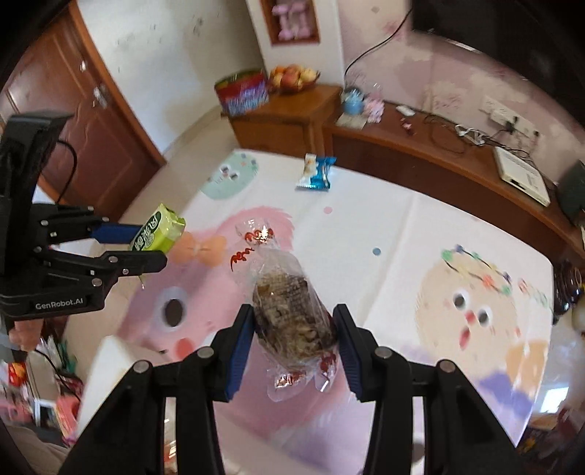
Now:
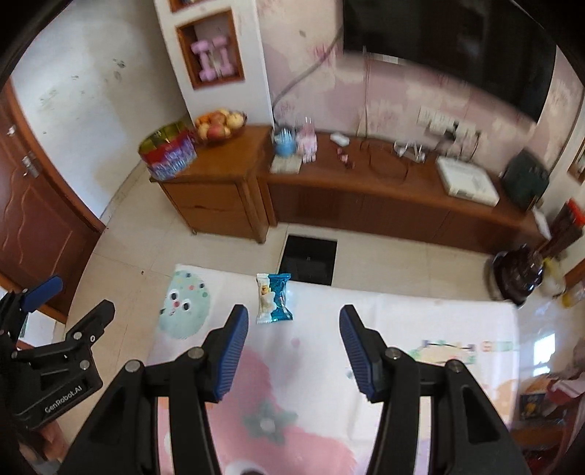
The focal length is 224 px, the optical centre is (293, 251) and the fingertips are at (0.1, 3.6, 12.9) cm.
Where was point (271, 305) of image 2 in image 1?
[312, 171]
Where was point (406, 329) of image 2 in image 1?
[440, 230]
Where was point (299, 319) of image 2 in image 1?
[335, 194]
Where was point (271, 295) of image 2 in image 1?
[314, 165]
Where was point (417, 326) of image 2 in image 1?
[452, 230]
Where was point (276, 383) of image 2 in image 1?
[298, 242]
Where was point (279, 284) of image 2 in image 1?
[323, 161]
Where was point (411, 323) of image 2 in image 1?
[446, 226]
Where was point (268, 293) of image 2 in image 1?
[312, 163]
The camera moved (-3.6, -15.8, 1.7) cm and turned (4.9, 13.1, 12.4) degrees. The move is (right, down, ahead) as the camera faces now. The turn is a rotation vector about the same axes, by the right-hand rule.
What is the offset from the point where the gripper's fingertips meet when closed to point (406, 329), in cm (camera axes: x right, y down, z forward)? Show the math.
Same point in image 1: (440, 230)
Lens distortion: too large to triangulate
Estimated depth ≈ 28.4 cm
Right of the camera ≈ 16.6 cm
Down from the camera ≈ 11.4 cm
From the fingertips = (right, down, depth) - fingertips = (16.6, 11.4, 28.4) - (0.1, 3.6, 12.9) = (16.5, 7.8, 15.5) cm
Is that point where the fingertips would close? no
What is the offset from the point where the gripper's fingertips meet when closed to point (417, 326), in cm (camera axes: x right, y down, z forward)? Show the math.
Same point in image 1: (452, 230)
Lens distortion: too large to triangulate
Estimated depth ≈ 28.3 cm
Right of the camera ≈ 18.5 cm
Down from the camera ≈ 11.2 cm
From the fingertips = (right, down, depth) - fingertips = (18.5, 11.2, 28.3) - (0.1, 3.6, 12.9) = (18.4, 7.6, 15.4) cm
Is that point where the fingertips would close? no
